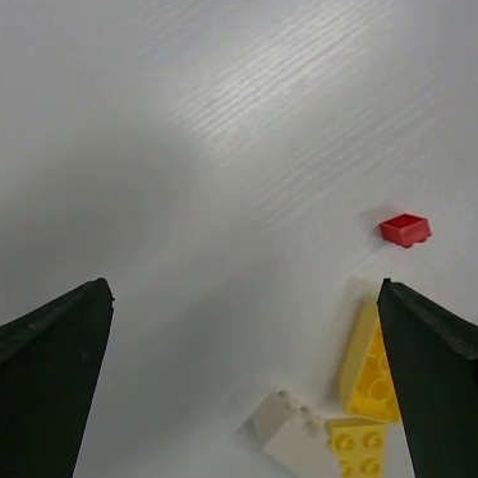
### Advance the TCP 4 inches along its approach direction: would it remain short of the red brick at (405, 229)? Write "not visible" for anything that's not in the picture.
No.

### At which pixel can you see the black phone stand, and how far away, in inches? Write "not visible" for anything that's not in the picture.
not visible

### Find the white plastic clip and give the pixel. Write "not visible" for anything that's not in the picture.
not visible

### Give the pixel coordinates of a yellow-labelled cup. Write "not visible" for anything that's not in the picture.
not visible

